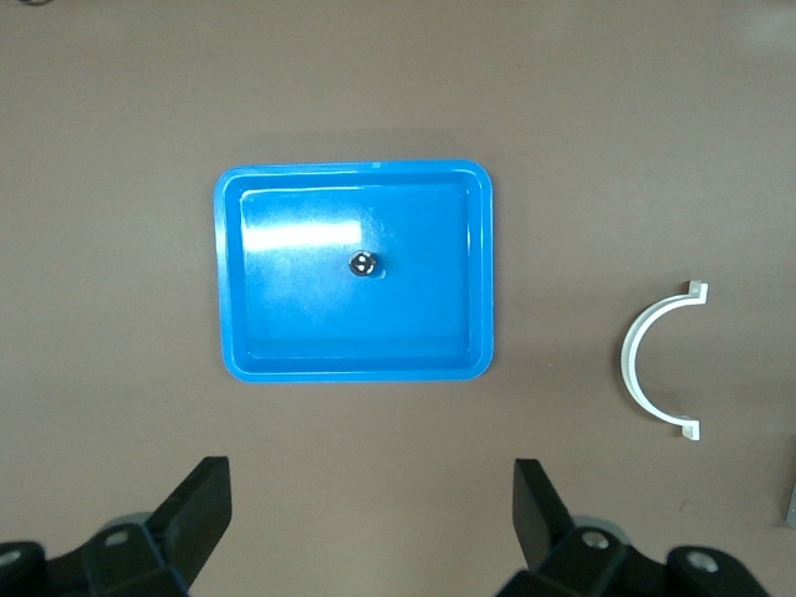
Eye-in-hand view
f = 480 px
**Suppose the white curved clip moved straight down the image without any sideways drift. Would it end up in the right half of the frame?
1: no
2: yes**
2

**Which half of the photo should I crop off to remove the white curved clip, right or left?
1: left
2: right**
2

